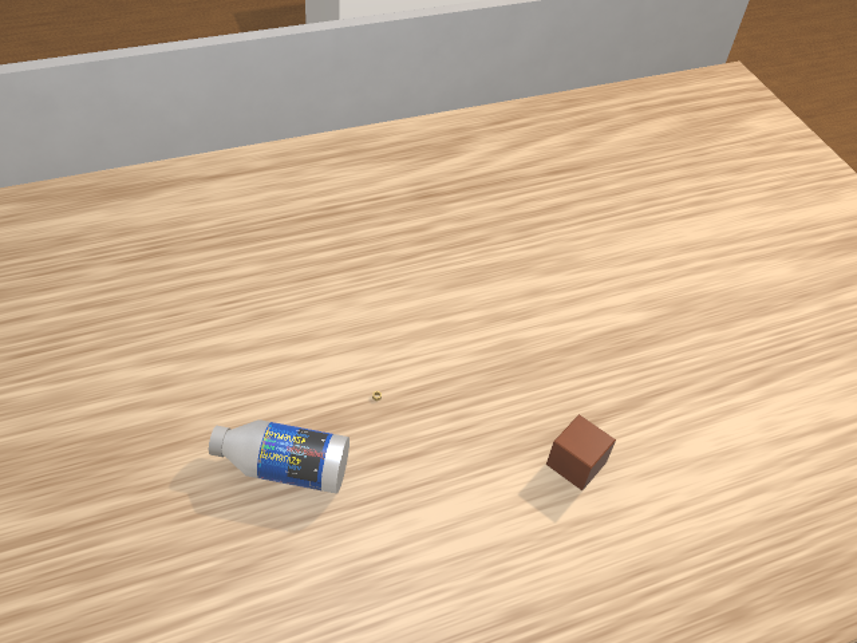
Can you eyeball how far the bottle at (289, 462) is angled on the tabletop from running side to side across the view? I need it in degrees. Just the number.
10
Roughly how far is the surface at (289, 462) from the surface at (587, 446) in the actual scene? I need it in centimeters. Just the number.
29.8
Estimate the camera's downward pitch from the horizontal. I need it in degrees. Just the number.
49
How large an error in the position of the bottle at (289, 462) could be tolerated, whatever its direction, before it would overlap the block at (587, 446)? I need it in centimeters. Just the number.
20.7
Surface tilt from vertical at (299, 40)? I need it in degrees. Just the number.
1
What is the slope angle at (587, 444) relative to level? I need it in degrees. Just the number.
0
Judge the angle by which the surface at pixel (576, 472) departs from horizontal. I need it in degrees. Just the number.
90
